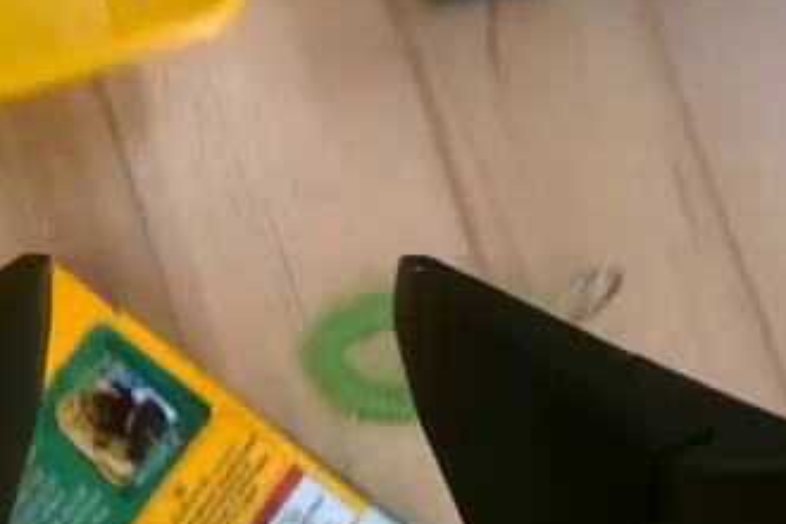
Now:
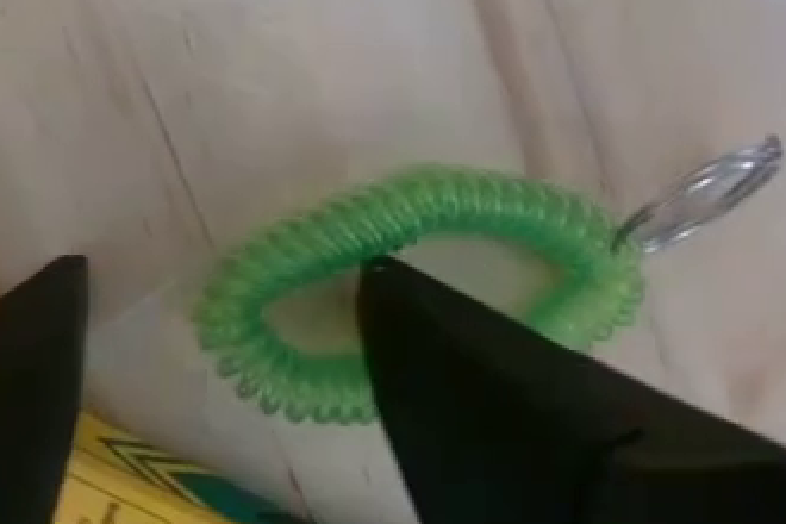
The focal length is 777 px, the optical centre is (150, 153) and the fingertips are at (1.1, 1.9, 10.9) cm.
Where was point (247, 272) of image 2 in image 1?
[327, 328]
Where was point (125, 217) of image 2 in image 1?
[255, 296]
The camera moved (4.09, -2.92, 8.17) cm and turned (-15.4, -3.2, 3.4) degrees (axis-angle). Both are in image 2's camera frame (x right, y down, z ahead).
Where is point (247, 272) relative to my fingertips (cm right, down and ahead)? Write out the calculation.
In image 1: (327, 328)
Lens distortion: small
Without the rotation = (327, 328) rotated by (15.4, 3.2, -3.4) degrees = (373, 105)
Shift in y = 105 − 272 = -167 px
Pixels from centre = 105 − 153 = -48 px
Depth = (focal length × move down − pixels from centre × move ahead) / shift = (777 × (-2.92) − (-48) × 8.17) / (-167) = (-2268.84 − (-392.16)) / (-167) = -1876.68 / (-167) = 11.2 cm
Right of the camera = (x − centre x) × depth / focal length = (247 − 150) × 11.2 / 777 = 1.4 cm
Down from the camera = (y − centre y) × depth / focal length = (272 − 153) × 11.2 / 777 = 1.7 cm
From the fingertips = (right, down, depth) − fingertips = (1.4, 1.7, 11.2) − (1.1, 1.9, 10.9) = (0.3, -0.2, 0.3) cm
Is that point where the fingertips would close? yes
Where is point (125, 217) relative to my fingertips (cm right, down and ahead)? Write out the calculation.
In image 1: (255, 296)
Lens distortion: small
Without the rotation = (255, 296) rotated by (15.4, 3.2, -3.4) degrees = (300, 78)
Shift in x = 300 − 125 = 175 px
Pixels from centre = 300 − 150 = 150 px
Depth = (focal length × move right − pixels from centre × move ahead) / shift = (777 × 4.09 − 150 × 8.17) / 175 = (3177.93 − 1225.5) / 175 = 1952.43 / 175 = 11.2 cm
Right of the camera = (x − centre x) × depth / focal length = (125 − 150) × 11.2 / 777 = -0.4 cm
Down from the camera = (y − centre y) × depth / focal length = (217 − 153) × 11.2 / 777 = 0.9 cm
From the fingertips = (right, down, depth) − fingertips = (-0.4, 0.9, 11.2) − (1.1, 1.9, 10.9) = (-1.5, -1.0, 0.3) cm
Is that point where the fingertips would close? yes
